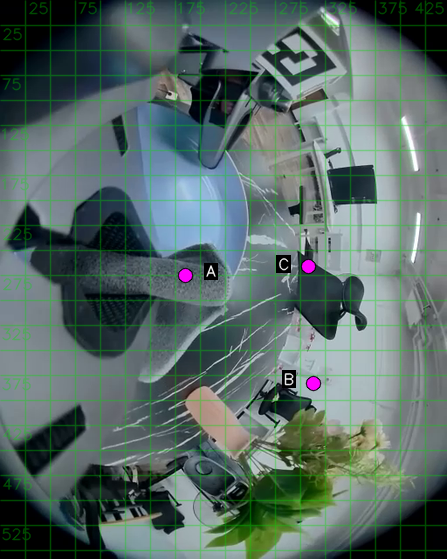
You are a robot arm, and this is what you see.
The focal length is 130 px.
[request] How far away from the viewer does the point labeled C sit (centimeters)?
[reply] 75
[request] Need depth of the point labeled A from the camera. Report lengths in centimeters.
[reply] 9
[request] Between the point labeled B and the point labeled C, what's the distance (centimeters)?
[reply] 251
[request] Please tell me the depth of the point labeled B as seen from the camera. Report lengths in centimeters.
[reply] 178
